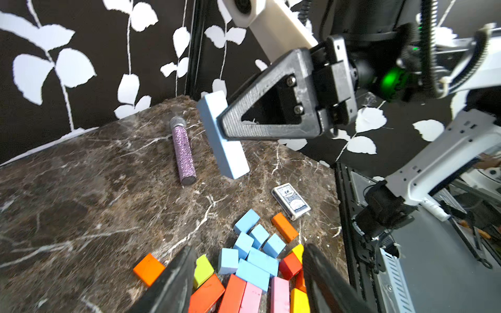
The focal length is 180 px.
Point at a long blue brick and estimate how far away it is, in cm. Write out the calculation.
Pixel: (230, 157)
Edge pixels: (208, 94), (236, 178)
Size in pixels = √((236 − 208)² + (178 − 94)²) = 89 px
Physical size ≈ 5.9 cm
Depth = focal length × physical size ÷ size in pixels = 180 × 5.9 ÷ 89 = 11.9 cm
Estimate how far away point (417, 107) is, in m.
0.589
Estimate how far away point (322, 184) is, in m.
0.603
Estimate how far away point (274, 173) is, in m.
0.569
